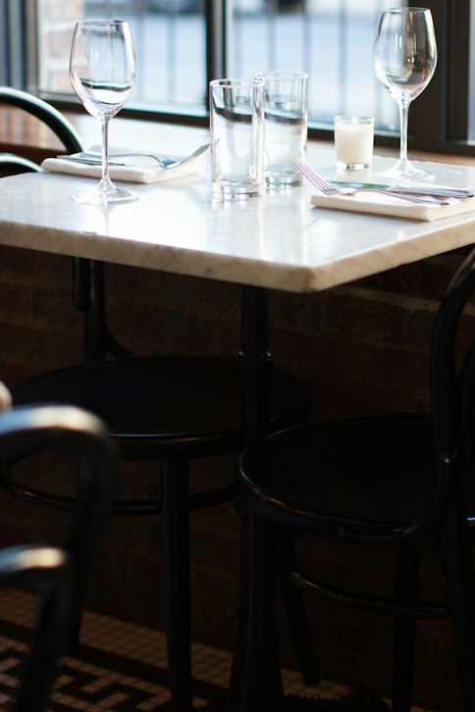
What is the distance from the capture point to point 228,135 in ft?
6.83

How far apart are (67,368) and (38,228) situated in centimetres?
51

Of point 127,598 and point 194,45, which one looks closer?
point 127,598

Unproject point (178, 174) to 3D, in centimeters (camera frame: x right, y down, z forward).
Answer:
(-8, -25, 223)

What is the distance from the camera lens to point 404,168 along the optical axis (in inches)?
87.0

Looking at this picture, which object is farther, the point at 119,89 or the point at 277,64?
the point at 277,64

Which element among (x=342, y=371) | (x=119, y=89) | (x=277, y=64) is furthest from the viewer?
(x=277, y=64)

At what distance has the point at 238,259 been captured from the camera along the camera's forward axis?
1.77 m

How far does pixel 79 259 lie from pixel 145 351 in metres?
0.31

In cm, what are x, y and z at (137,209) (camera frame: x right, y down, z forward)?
(-12, -18, 203)

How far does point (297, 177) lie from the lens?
7.01 ft

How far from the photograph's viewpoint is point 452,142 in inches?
106

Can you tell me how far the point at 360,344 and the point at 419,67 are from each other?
506 millimetres

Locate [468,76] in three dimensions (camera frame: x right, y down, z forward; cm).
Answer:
(38, -46, 265)

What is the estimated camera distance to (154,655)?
2.72 m

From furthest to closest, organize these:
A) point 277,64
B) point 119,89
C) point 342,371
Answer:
point 277,64 → point 342,371 → point 119,89

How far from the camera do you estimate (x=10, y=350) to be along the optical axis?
2954mm

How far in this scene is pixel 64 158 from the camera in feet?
7.50

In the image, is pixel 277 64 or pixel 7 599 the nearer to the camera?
pixel 7 599

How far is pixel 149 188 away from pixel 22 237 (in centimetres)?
29

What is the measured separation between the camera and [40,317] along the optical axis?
2.89 metres

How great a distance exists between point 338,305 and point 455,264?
0.76ft

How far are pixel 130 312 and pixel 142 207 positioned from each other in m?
0.73
